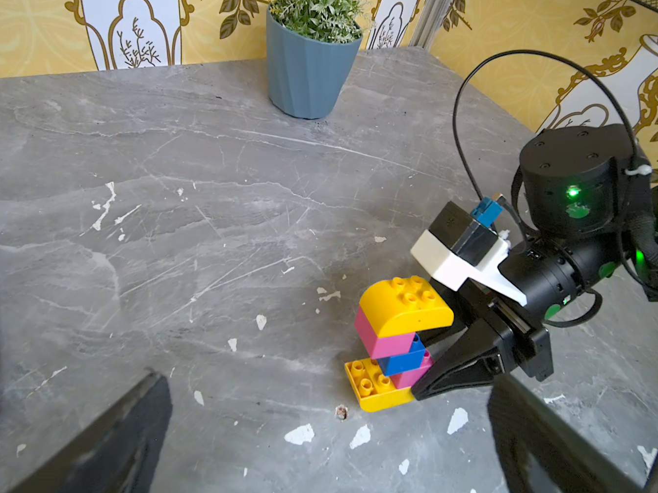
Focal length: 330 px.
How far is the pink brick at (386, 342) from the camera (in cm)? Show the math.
True span ≈ 3.8 cm
Edge pixels: (355, 328), (408, 352)
Apparent span = sqrt((408 - 355)^2 + (352 - 328)^2) = 58 px
Depth = focal length * true span / apparent span = 330 * 3.8 / 58 = 21.6 cm
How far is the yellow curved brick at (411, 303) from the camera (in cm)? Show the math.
True span ≈ 5.1 cm
Edge pixels: (364, 312), (441, 298)
Apparent span = sqrt((441 - 364)^2 + (312 - 298)^2) = 78 px
Depth = focal length * true span / apparent span = 330 * 5.1 / 78 = 21.6 cm
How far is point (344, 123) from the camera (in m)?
0.539
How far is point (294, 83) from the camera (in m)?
0.463
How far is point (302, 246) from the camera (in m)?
0.362
